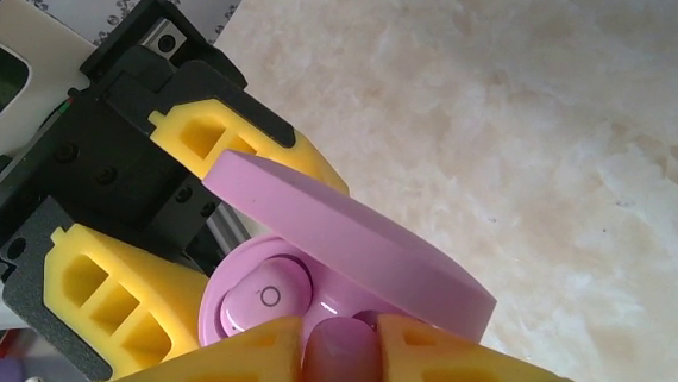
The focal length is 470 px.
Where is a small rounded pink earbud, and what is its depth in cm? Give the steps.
Pixel: (276, 290)
Edges: (221, 305), (309, 280)
Size in the image = √((309 − 221)² + (305 − 280)²) = 91 px
Physical size ≈ 2.0 cm
Depth = focal length × physical size / size in the image = 470 × 2.0 / 91 = 10.3 cm
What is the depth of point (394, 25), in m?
0.442
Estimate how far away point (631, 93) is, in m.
0.307
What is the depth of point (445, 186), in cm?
37.0
